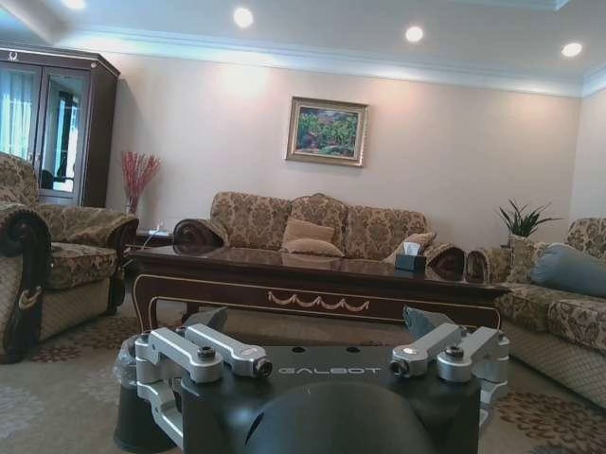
Operator: Let me know the depth of the bin seen at (141, 415). Use a full sentence.
Robot: The bin seen at (141, 415) sits 1.07 metres from the camera.
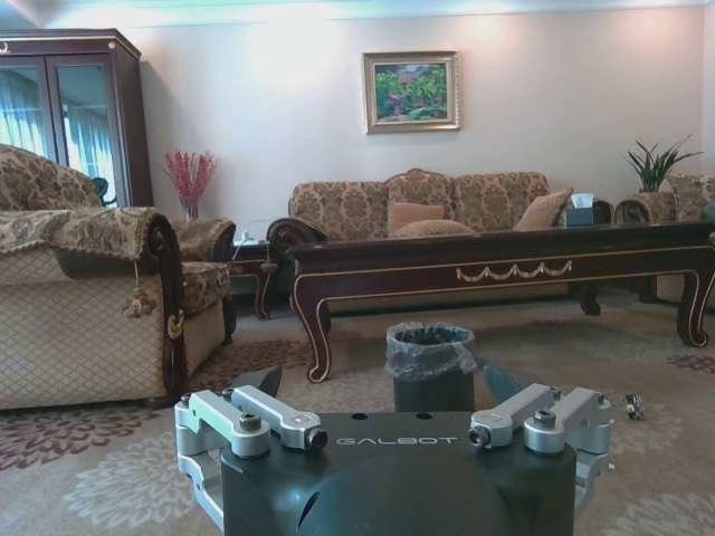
Operator: Let me know the depth of the point at (689, 72). Use a full sentence.
Robot: The point at (689, 72) sits 3.89 metres from the camera.
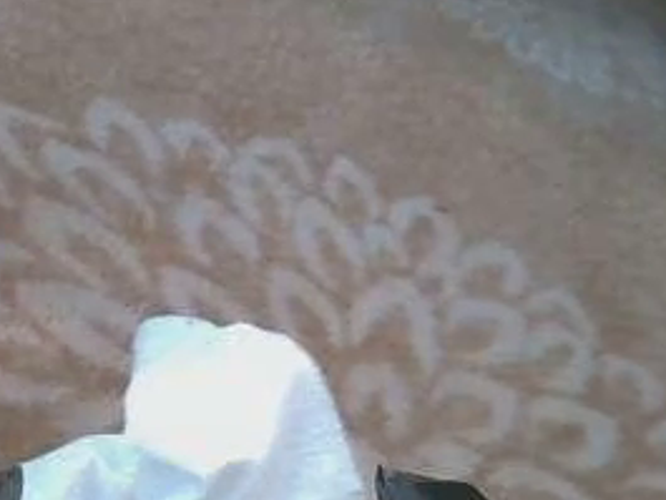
Operator: Let me know the depth of the point at (591, 21). Use a full sentence.
Robot: The point at (591, 21) sits 0.98 metres from the camera.
